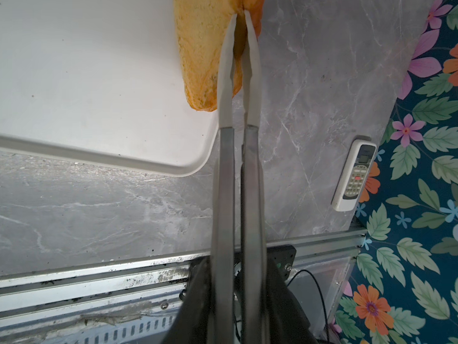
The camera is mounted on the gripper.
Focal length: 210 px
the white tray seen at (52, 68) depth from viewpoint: 7.2 inches.
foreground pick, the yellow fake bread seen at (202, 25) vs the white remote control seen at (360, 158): The yellow fake bread.
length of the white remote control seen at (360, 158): 5.2 inches.
